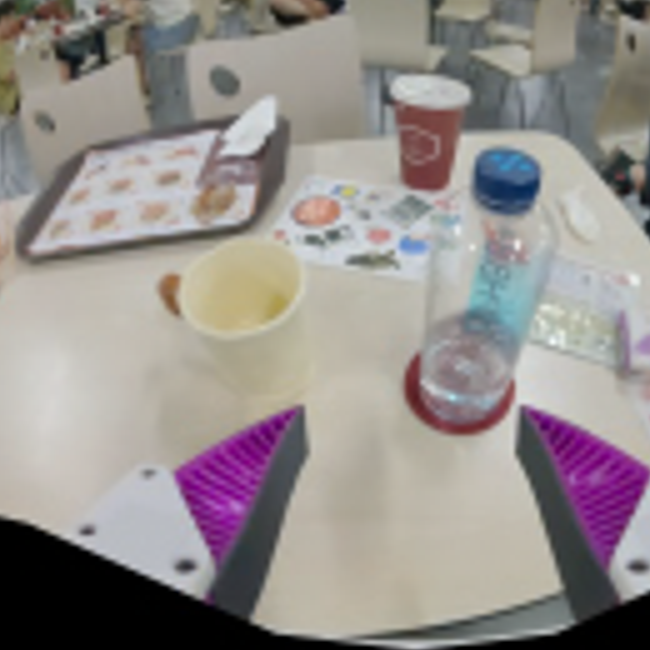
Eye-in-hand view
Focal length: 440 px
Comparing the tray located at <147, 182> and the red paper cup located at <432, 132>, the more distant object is the tray.
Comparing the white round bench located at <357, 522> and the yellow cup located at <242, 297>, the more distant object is the yellow cup.
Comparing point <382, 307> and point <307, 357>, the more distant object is point <382, 307>.
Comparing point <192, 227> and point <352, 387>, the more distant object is point <192, 227>.
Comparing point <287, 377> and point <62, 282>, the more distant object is point <62, 282>.
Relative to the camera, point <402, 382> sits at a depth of 351 millimeters.
